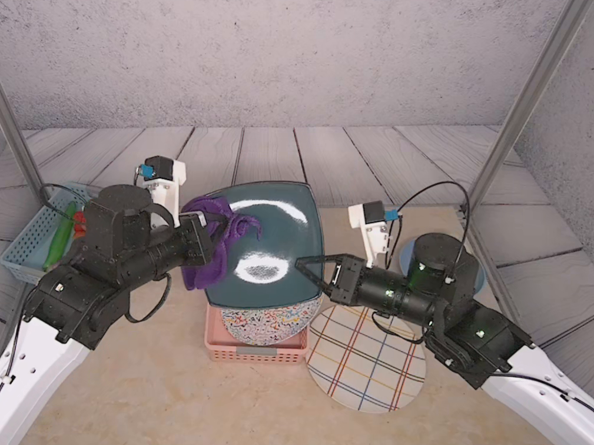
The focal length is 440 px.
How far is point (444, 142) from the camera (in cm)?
112.0
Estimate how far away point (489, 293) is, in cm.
105.9
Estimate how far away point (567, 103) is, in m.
0.917
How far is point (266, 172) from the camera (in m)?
1.185
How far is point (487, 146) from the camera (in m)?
1.124
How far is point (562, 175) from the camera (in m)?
0.927
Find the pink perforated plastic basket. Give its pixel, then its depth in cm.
(220, 343), 97.0 cm
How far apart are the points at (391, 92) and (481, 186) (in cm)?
39.9
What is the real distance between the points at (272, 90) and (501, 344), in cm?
72.2
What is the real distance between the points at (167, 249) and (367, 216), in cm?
27.4
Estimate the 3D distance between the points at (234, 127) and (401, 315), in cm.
66.8
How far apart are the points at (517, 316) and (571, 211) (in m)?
0.289
